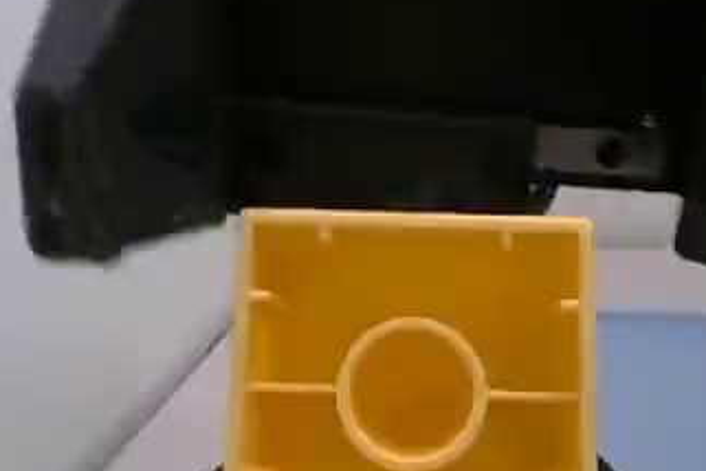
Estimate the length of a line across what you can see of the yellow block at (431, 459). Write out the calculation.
Actual size: about 3.2 cm
Edges: (227, 459), (594, 459)
Size in the image = 594 - 227 = 367 px
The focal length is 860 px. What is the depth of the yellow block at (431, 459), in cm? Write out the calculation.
Distance = focal length * actual size / size in the image = 860 * 3.2 / 367 = 7.5 cm
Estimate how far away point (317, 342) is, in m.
0.078
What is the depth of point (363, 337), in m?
0.073
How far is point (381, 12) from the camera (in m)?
0.143
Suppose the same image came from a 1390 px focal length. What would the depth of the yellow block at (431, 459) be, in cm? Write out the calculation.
Distance = focal length * actual size / size in the image = 1390 * 3.2 / 367 = 12.1 cm
